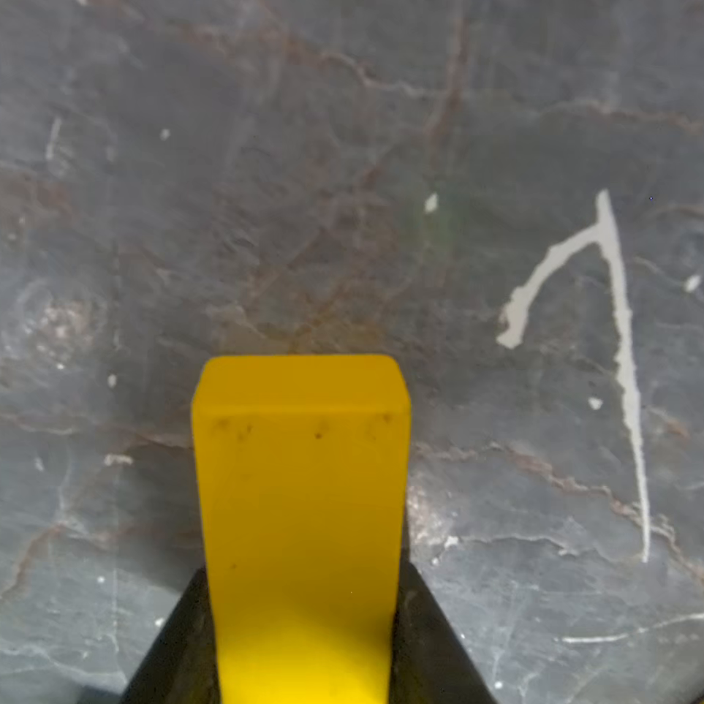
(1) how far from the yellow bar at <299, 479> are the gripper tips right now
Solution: The yellow bar at <299, 479> is 4.2 cm away.
